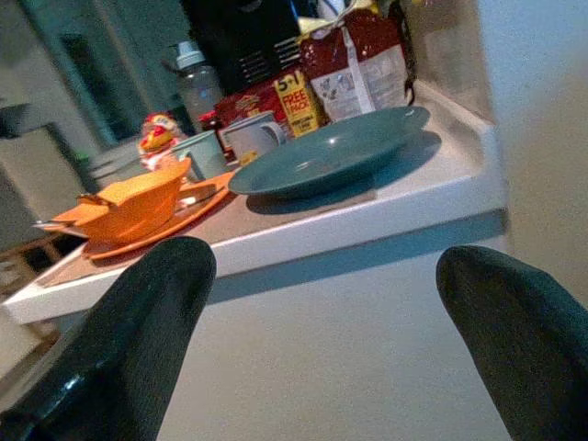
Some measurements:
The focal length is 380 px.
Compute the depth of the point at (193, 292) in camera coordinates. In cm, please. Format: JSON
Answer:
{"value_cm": 9}
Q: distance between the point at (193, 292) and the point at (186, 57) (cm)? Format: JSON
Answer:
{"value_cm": 78}
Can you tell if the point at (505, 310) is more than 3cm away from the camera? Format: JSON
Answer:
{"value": true}
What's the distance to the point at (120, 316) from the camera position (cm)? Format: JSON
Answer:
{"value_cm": 6}
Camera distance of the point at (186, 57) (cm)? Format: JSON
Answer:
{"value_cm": 76}
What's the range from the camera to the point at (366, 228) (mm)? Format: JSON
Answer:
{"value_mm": 309}
